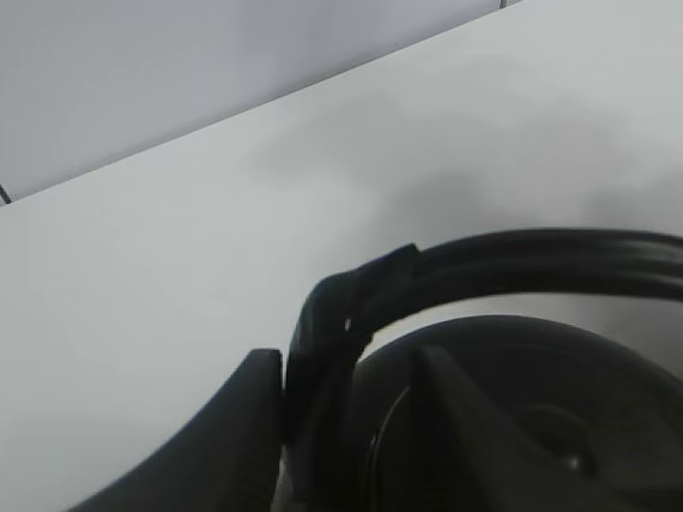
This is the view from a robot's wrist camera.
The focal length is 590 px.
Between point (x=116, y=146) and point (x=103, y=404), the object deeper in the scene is point (x=116, y=146).
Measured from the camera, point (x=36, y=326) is 310 mm away.
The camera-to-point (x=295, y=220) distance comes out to 343 mm.
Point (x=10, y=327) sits 311 mm from the camera.
